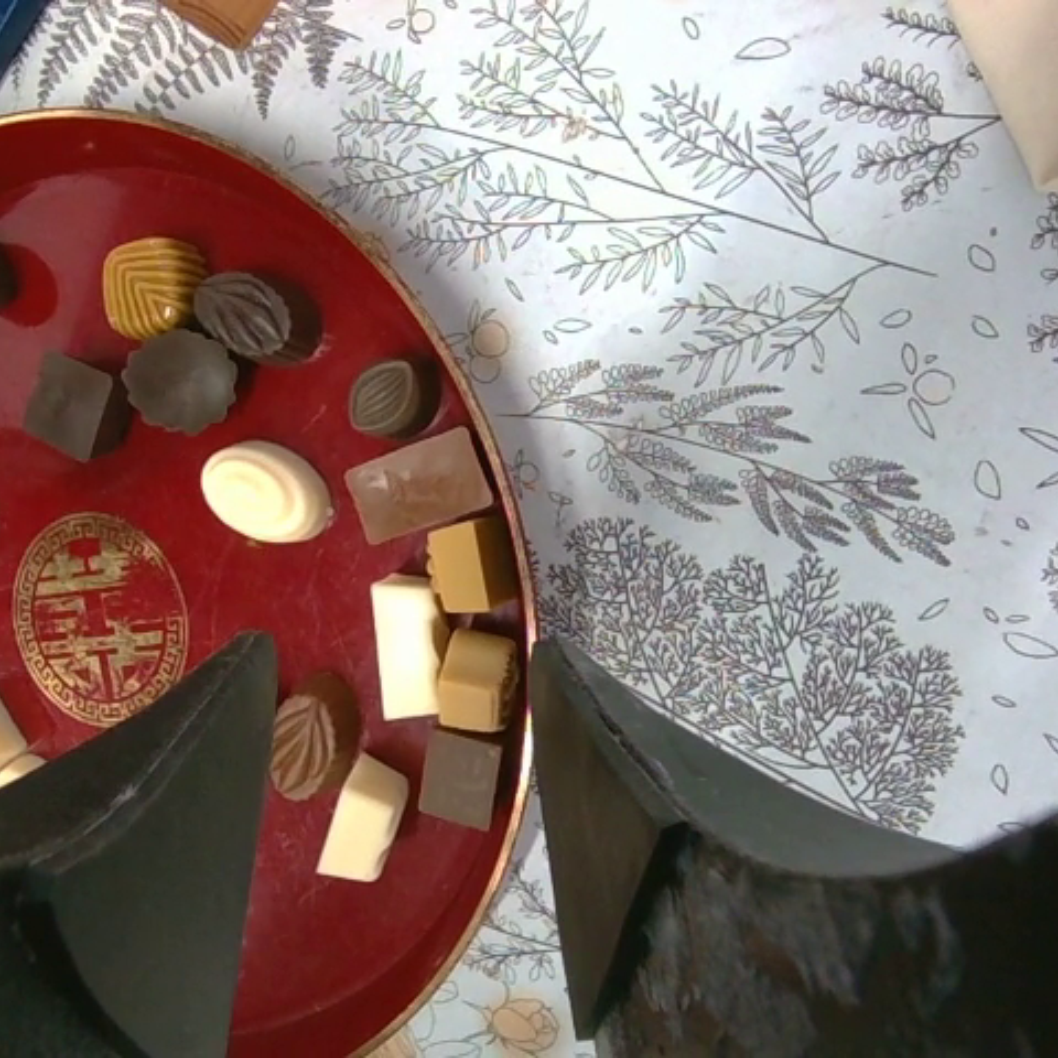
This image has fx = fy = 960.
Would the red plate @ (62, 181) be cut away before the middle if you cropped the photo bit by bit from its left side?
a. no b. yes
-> b
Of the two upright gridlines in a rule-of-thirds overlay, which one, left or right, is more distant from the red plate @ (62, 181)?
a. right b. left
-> a
